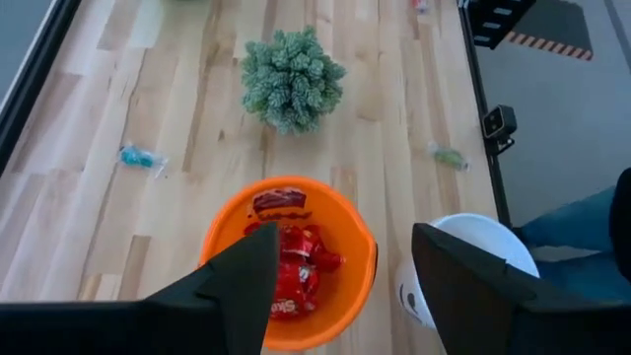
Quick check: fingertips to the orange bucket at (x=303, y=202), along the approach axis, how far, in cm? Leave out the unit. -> 24.5
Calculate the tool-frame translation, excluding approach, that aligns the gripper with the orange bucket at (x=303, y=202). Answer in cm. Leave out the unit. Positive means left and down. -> (+2.9, +9.6)
